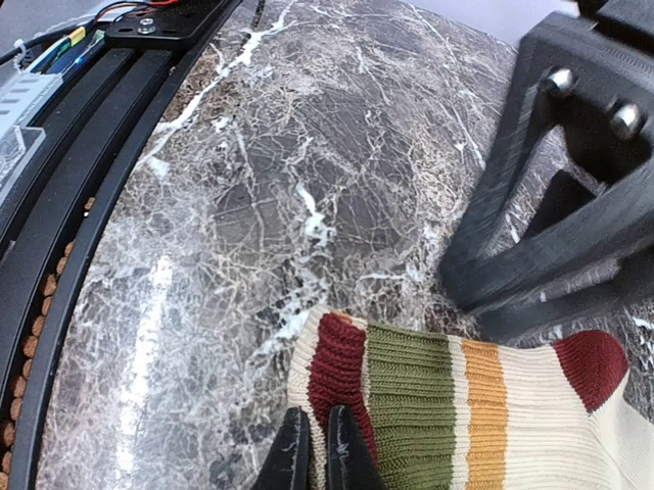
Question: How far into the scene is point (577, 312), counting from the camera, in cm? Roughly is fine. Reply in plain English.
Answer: Point (577, 312) is at a depth of 9 cm.

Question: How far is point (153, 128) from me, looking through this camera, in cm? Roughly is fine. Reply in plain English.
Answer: The distance from the camera to point (153, 128) is 16 cm.

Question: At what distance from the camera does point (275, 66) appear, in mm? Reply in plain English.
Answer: From the viewpoint of this photo, point (275, 66) is 207 mm away.

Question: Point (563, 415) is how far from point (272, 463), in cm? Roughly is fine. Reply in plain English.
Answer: The distance from point (272, 463) to point (563, 415) is 12 cm.

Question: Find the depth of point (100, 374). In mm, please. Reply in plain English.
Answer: Relative to the camera, point (100, 374) sits at a depth of 94 mm.

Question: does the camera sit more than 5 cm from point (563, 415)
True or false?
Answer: true

